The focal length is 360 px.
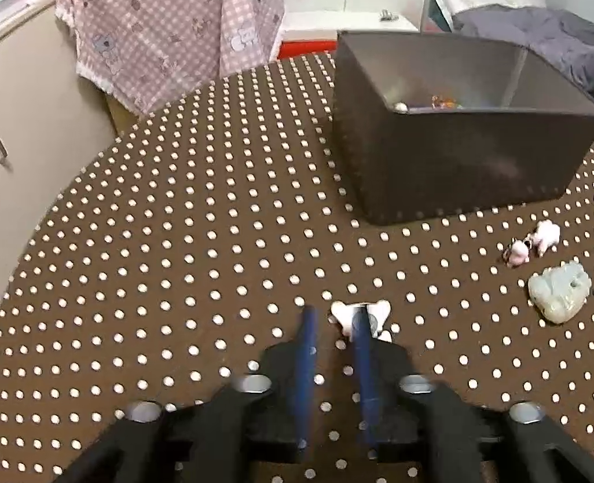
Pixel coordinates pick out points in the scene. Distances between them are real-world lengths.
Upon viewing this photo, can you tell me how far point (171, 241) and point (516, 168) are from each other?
0.589 ft

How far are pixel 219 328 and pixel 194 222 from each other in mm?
61

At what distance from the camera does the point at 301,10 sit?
135.1 centimetres

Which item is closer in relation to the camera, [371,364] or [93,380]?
[371,364]

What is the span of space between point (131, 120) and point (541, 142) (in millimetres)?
1088

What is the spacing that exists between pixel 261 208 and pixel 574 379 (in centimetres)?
17.6

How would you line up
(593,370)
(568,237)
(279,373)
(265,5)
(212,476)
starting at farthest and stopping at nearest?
(265,5)
(568,237)
(593,370)
(279,373)
(212,476)

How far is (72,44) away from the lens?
702mm

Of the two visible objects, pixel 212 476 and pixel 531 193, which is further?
pixel 531 193

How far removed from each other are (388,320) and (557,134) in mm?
127

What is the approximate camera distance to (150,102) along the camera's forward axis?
0.895m

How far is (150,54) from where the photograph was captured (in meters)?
0.792

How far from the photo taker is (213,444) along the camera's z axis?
56 millimetres

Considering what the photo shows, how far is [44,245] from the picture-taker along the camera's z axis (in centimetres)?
17.1

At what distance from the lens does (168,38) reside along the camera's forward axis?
2.506ft

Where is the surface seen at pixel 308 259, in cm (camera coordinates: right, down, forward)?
(0.5, 0.8, 16.4)

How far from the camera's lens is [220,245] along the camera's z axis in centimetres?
17.0

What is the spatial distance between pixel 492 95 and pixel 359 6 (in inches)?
57.91

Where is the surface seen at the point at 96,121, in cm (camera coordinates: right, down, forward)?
(-60.5, -34.3, 90.2)

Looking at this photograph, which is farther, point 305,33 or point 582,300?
point 305,33

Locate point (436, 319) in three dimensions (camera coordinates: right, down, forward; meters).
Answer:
(0.059, 0.034, 0.142)

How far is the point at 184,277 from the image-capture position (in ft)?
0.524

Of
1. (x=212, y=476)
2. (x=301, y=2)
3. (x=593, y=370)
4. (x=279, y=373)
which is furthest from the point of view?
(x=301, y=2)
